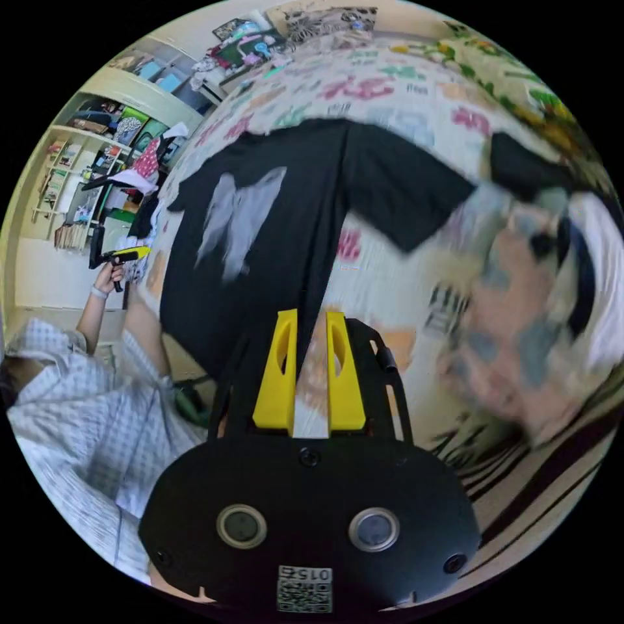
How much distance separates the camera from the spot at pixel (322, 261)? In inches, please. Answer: Looks like 10.7 inches.
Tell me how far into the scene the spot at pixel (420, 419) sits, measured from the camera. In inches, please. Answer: About 8.5 inches.
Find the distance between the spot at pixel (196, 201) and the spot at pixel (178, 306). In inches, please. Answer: About 12.8 inches, straight-line.
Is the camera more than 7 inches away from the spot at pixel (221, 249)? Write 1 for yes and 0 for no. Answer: 1
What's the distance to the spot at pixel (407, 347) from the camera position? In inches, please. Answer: It's about 8.9 inches away.
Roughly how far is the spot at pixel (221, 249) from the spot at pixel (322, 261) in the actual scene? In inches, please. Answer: Just about 9.6 inches.
